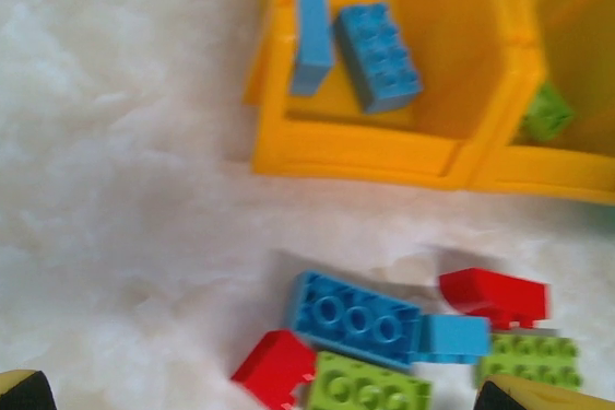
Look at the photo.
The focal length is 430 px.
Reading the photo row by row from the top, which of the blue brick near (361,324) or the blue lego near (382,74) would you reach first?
The blue lego.
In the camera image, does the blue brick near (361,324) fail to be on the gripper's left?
Yes.
